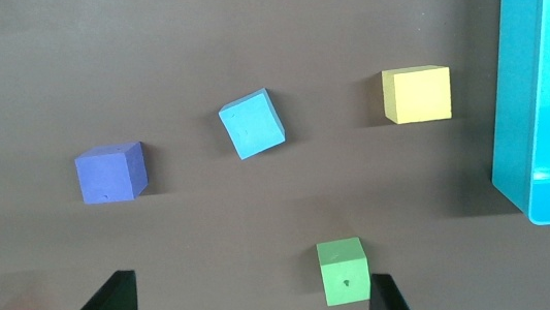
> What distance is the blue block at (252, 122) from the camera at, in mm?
465 millimetres
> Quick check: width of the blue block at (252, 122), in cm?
6.0 centimetres
